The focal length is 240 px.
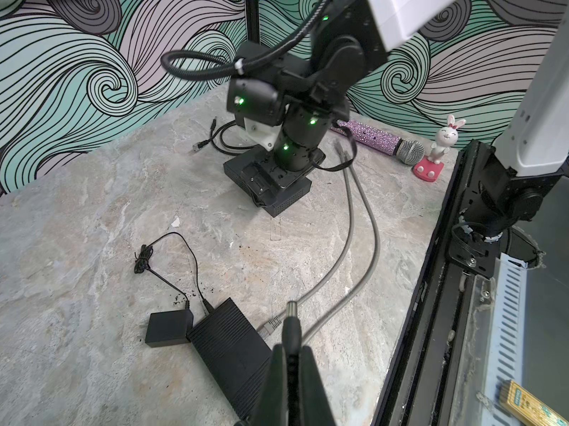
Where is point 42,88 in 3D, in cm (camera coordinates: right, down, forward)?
(-47.1, -22.7, 47.9)

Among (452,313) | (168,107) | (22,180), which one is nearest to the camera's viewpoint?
(452,313)

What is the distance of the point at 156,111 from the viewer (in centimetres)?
67.8

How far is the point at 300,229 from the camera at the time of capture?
1.426ft

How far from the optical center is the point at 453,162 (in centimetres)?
57.0

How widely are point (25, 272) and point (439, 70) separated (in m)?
0.920

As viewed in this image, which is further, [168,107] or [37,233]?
[168,107]

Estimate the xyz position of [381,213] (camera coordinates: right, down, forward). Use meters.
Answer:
(0.190, 0.001, 0.466)

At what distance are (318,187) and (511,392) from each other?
39.2cm

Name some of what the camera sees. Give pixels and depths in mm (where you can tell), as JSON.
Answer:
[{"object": "table", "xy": [62, 206], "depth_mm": 452}, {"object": "rabbit figurine", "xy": [445, 139], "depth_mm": 505}, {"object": "glittering microphone", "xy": [377, 138], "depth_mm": 567}, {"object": "barrel plug", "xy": [291, 313]}]

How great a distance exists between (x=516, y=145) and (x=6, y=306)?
28.02 inches

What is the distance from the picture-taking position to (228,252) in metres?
0.402

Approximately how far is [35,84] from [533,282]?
948 millimetres

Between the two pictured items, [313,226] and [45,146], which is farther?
[45,146]

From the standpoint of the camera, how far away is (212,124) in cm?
63.6

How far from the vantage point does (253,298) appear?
354 millimetres

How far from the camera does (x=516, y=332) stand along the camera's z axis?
1.087 ft

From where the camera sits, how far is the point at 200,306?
0.345 metres
